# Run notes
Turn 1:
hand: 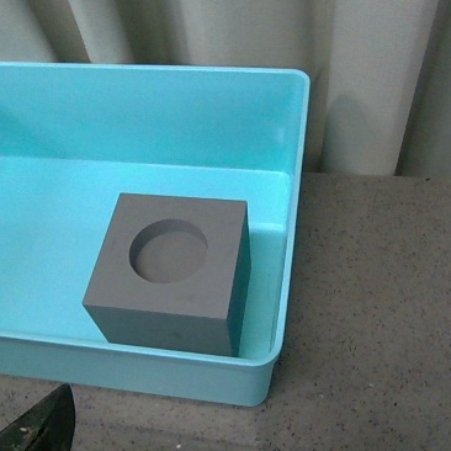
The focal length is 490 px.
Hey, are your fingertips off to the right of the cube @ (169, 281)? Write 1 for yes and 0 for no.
1
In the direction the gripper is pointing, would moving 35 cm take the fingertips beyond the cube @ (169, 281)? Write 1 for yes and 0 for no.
1
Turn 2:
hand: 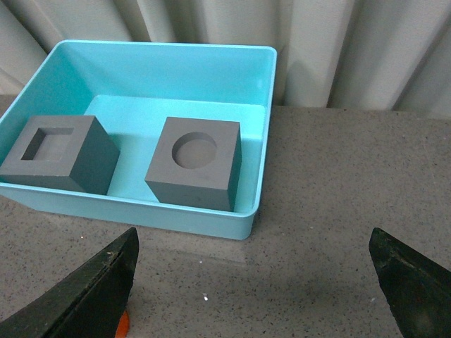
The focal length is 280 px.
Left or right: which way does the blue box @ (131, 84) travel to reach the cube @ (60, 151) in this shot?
left
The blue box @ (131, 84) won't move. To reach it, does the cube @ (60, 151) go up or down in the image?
up
